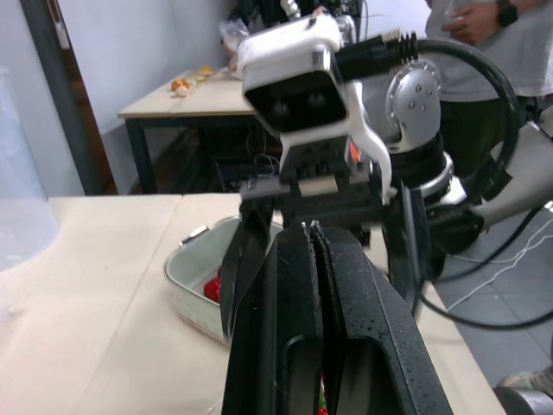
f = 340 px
**Camera distance of pixel (265, 201)?
[A] 83 centimeters [B] 49 centimeters [C] 29 centimeters [D] 17 centimeters**
D

**Camera distance of pixel (44, 219)?
[A] 55 centimeters [B] 28 centimeters**
A

**Camera distance of pixel (188, 350)?
[A] 58 centimeters [B] 156 centimeters [C] 36 centimeters [D] 96 centimeters**
C

**Camera distance of pixel (184, 352)?
[A] 139 centimeters [B] 274 centimeters [C] 70 centimeters [D] 35 centimeters**
D

**Camera distance of pixel (98, 272)?
[A] 23 centimeters [B] 104 centimeters [C] 222 centimeters [D] 49 centimeters**
D

**Camera distance of pixel (136, 303)?
[A] 42 centimeters [B] 66 centimeters**
A

**How far away does pixel (298, 91) sit from the point where this was shot?
[A] 26 centimeters [B] 14 centimeters**
B

